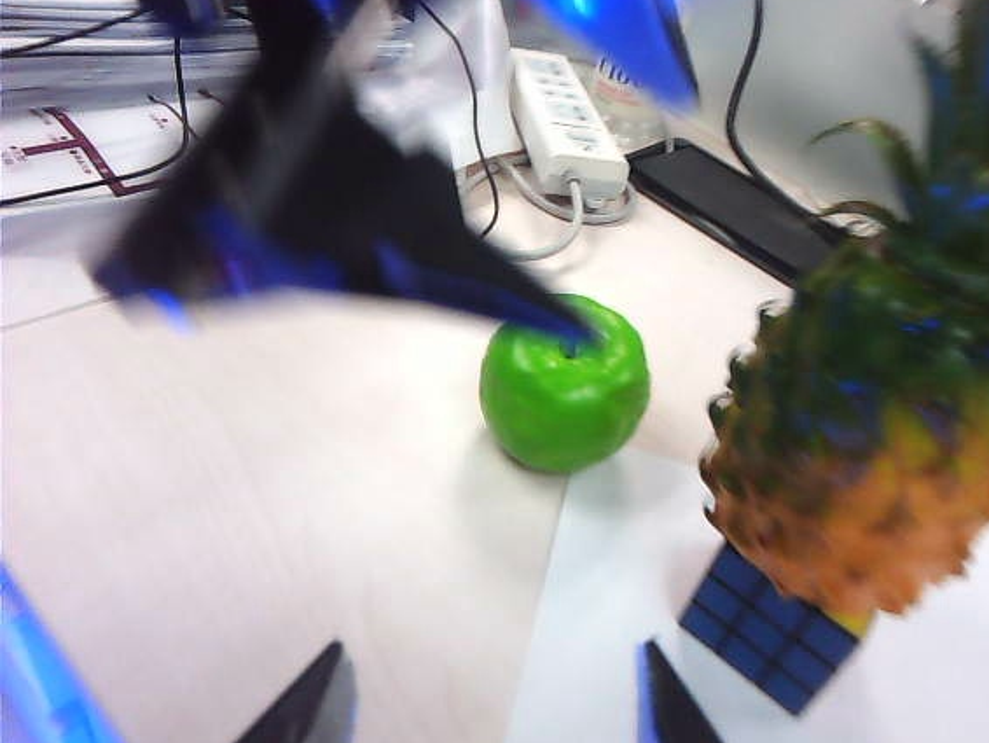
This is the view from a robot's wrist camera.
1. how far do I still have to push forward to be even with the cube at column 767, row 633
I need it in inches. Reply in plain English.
For the fingertips to be even with the cube at column 767, row 633, the arm must advance 5.4 inches.
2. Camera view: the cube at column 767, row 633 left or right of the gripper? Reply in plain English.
With the gripper as reference, the cube at column 767, row 633 sits to the right.
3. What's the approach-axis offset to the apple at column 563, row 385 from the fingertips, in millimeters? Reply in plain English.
In the pointing direction, the distance still to close between the jaws and the apple at column 563, row 385 is 212 millimeters.
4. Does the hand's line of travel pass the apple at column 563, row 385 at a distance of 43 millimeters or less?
Nope
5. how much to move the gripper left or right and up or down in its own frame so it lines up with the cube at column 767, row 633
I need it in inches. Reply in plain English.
The alignment correction needed for the cube at column 767, row 633 in the tool frame is 3.2 inches to the right and 6.6 inches down.
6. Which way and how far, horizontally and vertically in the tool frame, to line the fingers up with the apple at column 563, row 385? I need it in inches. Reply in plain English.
To line the gripper up with the apple at column 563, row 385 in its own frame, it should move 0.1 inches to the right and 4.3 inches down.
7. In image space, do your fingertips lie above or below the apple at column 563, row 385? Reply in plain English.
In the picture, the fingertips are below the apple at column 563, row 385.
